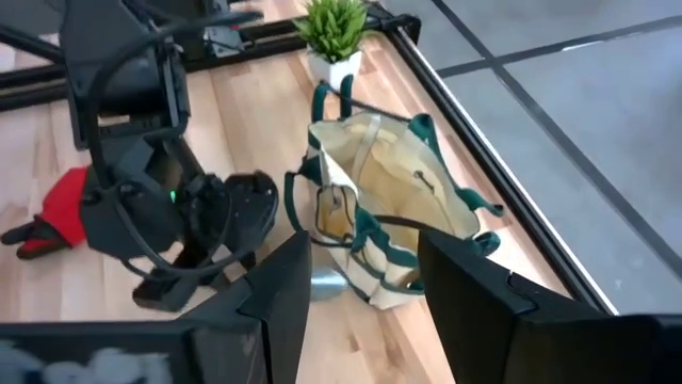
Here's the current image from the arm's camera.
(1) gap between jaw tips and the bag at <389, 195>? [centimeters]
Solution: 33.3
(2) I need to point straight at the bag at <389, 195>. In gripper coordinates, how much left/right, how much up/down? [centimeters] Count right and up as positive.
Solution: 5.2, -10.4
